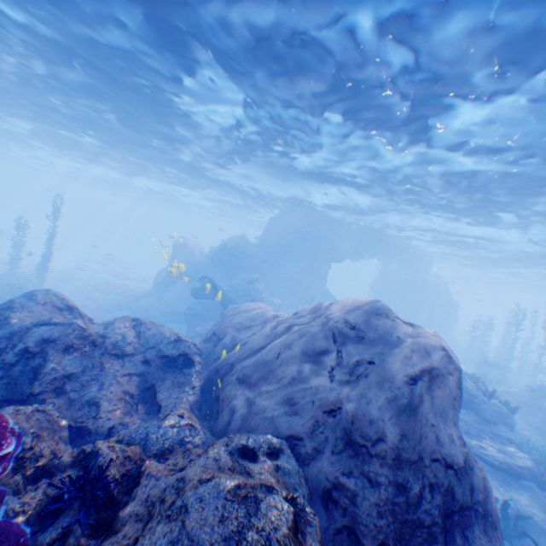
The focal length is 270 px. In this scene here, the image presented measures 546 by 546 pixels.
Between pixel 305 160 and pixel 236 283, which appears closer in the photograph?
pixel 305 160

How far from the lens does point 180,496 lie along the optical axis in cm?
257

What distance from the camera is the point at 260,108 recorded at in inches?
484

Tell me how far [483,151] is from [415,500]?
13.2 m

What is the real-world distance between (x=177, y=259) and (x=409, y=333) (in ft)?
79.9

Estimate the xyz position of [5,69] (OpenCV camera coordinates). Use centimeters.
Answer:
(-1428, -1087, 1458)

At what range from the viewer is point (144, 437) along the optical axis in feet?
12.2

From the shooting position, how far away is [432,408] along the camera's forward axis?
147 inches

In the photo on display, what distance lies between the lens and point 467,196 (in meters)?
15.9

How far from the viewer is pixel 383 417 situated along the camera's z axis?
12.2 feet

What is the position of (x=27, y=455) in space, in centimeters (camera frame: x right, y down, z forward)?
(-281, 209, 313)

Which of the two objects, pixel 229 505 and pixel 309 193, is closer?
pixel 229 505

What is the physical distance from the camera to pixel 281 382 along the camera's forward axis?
489 cm

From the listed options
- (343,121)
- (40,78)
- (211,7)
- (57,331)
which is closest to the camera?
(57,331)

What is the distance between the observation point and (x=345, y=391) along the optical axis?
13.8ft

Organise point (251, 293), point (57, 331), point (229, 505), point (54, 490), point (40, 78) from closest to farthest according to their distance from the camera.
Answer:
point (229, 505) < point (54, 490) < point (57, 331) < point (40, 78) < point (251, 293)

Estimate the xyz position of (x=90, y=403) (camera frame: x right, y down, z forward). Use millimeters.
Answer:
(-3359, 2404, 5012)

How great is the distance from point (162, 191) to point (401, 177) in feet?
109

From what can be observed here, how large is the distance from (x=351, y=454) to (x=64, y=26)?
16.0 meters

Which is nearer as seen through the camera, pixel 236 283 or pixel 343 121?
pixel 343 121

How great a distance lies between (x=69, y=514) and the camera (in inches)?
98.0

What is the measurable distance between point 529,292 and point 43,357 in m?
64.0

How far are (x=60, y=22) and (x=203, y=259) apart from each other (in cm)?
2035
